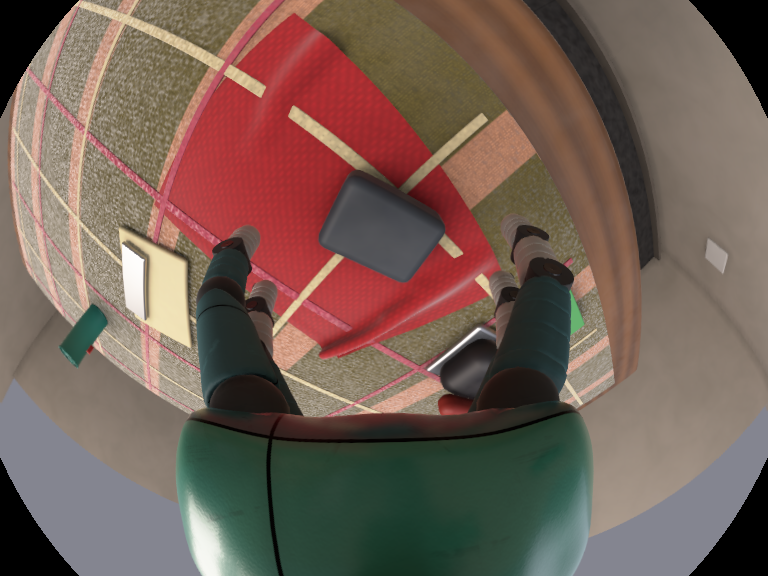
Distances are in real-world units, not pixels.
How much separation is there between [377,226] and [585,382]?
580mm

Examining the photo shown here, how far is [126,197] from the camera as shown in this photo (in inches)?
6.35

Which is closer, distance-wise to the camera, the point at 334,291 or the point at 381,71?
the point at 381,71

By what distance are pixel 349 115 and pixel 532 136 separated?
0.146 metres

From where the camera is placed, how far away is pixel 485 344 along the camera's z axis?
0.868ft

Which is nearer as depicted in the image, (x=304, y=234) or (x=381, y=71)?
(x=381, y=71)

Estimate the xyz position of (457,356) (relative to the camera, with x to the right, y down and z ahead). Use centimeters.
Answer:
(8.7, 8.1, 28.5)

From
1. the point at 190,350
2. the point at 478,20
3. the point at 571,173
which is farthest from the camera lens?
the point at 190,350

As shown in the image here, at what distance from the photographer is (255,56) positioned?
4.40 inches

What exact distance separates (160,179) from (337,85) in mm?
188

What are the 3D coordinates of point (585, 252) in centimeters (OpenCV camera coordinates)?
(22.8, -4.0, 22.1)

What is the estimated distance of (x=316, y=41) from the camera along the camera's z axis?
0.107 metres

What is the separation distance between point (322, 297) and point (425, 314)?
0.108 meters

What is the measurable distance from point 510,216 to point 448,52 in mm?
130

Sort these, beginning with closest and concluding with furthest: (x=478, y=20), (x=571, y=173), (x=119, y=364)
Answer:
(x=478, y=20), (x=571, y=173), (x=119, y=364)

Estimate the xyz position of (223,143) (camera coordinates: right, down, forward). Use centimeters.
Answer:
(-12.9, -11.6, 15.2)

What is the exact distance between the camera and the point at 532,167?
0.557 ft

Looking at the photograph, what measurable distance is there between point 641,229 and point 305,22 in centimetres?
192.1

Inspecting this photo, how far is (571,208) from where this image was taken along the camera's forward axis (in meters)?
0.191

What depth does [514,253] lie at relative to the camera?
100mm

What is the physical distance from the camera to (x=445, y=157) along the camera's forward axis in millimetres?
168

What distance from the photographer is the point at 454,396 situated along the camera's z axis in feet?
0.908

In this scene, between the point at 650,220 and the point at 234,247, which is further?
the point at 650,220
